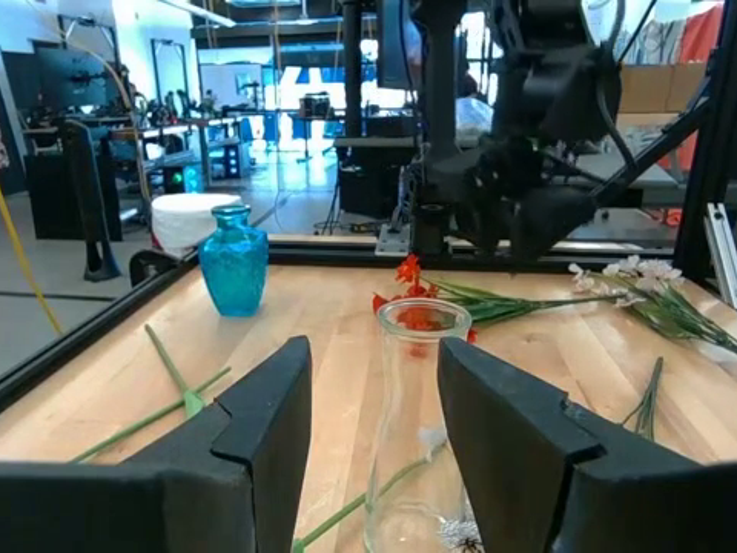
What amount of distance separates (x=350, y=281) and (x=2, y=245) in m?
4.577

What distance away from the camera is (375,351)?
1.686 feet

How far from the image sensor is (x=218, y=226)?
56.9 centimetres

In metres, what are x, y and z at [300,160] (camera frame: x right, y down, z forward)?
(-0.781, -1.305, 5.587)

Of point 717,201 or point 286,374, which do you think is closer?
point 286,374

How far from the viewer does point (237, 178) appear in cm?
553.8

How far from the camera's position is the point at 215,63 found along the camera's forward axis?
5.212 meters

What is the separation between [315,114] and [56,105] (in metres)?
2.429

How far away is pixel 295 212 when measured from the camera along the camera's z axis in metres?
4.556

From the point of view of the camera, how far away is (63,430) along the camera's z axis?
37.8 centimetres

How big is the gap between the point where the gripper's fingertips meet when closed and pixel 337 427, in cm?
30.0

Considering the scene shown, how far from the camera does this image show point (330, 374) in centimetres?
46.8

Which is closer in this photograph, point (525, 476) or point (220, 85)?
point (525, 476)

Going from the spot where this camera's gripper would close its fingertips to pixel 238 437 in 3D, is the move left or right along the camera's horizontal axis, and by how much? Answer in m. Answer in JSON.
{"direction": "left", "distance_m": 0.019}

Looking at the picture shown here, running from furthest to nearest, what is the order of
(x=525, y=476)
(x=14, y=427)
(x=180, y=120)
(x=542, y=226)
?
(x=180, y=120) → (x=542, y=226) → (x=14, y=427) → (x=525, y=476)

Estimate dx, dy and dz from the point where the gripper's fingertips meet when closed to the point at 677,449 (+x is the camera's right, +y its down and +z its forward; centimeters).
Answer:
(22.2, 10.6, 26.4)

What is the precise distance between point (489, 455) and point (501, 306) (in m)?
0.527

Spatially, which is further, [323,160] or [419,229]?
[323,160]

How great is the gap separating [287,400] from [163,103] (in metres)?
5.668

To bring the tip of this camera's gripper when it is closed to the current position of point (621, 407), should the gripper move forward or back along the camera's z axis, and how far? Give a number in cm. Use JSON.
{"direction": "forward", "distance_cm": 31.2}

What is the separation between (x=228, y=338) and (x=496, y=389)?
0.491m

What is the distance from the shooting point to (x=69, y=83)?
161.44 inches

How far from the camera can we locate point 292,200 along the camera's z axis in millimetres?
4984

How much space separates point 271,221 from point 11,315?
2100 mm

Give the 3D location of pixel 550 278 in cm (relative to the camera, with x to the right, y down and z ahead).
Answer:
(25.4, 0.3, 71.8)

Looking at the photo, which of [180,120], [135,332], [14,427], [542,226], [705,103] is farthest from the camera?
[180,120]

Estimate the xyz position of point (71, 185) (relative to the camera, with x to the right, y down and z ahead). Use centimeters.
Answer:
(-248.7, -76.5, 398.1)
